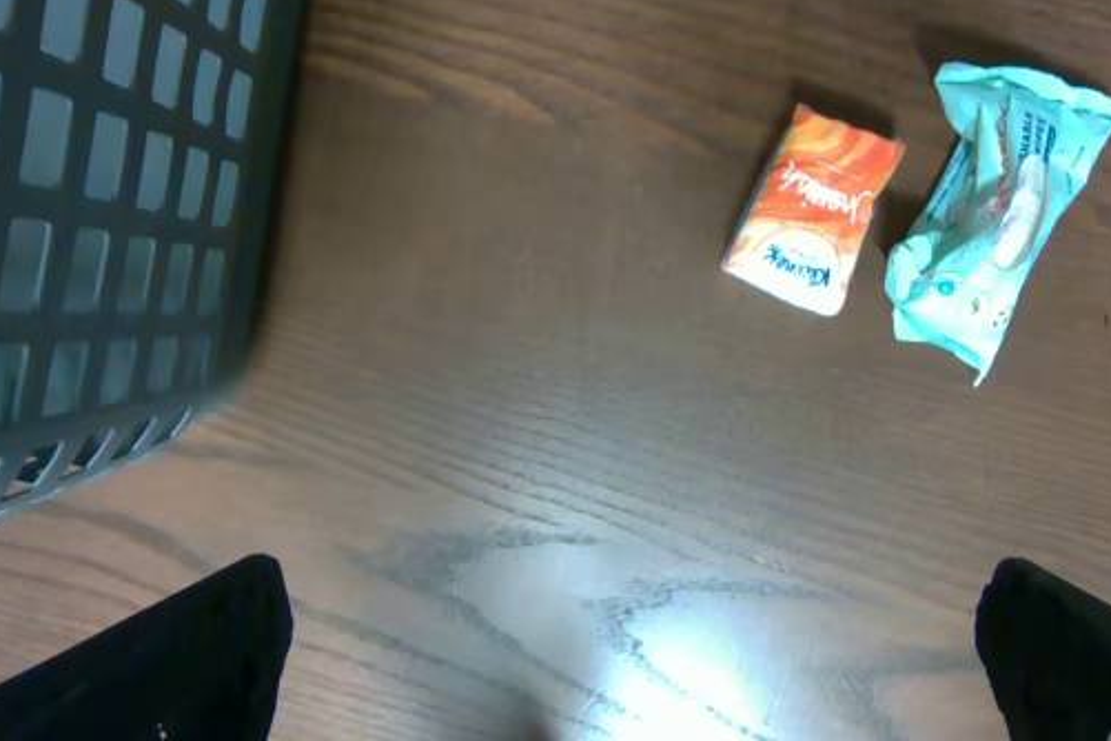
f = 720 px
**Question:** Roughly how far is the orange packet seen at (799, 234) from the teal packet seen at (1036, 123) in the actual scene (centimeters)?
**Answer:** 9.6 cm

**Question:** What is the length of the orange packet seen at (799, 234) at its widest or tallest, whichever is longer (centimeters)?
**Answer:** 7.3 cm

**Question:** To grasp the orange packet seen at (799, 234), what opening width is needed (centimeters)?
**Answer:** 4.7 cm

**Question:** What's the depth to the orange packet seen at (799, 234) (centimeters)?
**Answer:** 28.7 cm

